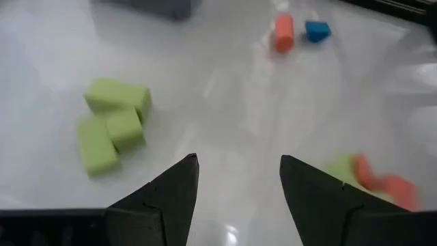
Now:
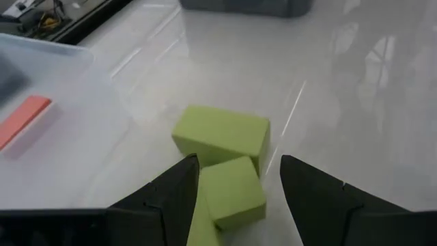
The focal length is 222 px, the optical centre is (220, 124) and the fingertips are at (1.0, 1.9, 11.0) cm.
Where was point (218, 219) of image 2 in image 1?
[116, 141]
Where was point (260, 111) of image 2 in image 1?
[147, 84]
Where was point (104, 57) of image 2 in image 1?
[17, 27]
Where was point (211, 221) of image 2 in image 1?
[110, 140]
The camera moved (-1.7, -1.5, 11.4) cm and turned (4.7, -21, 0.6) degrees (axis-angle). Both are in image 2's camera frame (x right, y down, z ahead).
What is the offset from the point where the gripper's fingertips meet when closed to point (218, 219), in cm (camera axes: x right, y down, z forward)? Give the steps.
In image 1: (116, 141)
Lens distortion: small
Without the rotation = (116, 141) rotated by (-4.7, 21, -0.6) degrees = (204, 158)
Parallax in y = 158 − 219 = -61 px
Pixels from centre = 158 − 124 = 34 px
Depth = (focal length × move down − pixels from centre × move ahead) / parallax = (222 × (-1.5) − 34 × 11.4) / (-61) = (-333 − 387.6) / (-61) = -720.6 / (-61) = 11.8 cm
Right of the camera = (x − centre x) × depth / focal length = (218 − 220) × 11.8 / 222 = -0.1 cm
Down from the camera = (y − centre y) × depth / focal length = (219 − 124) × 11.8 / 222 = 5.0 cm
From the fingertips = (right, down, depth) − fingertips = (-0.1, 5.0, 11.8) − (1.0, 1.9, 11.0) = (-1.1, 3.1, 0.8) cm
Between the fingers? no
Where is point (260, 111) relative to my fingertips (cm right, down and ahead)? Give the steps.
In image 1: (147, 84)
Lens distortion: small
Without the rotation = (147, 84) rotated by (-4.7, 21, -0.6) degrees = (231, 105)
Parallax in x = 231 − 260 = -29 px
Pixels from centre = 231 − 220 = 11 px
Depth = (focal length × move right − pixels from centre × move ahead) / parallax = (222 × (-1.7) − 11 × 11.4) / (-29) = (-377.4 − 125.4) / (-29) = -502.8 / (-29) = 17.3 cm
Right of the camera = (x − centre x) × depth / focal length = (260 − 220) × 17.3 / 222 = 3.1 cm
Down from the camera = (y − centre y) × depth / focal length = (111 − 124) × 17.3 / 222 = -1.0 cm
From the fingertips = (right, down, depth) − fingertips = (3.1, -1.0, 17.3) − (1.0, 1.9, 11.0) = (2.1, -2.9, 6.3) cm
Between the fingers? no
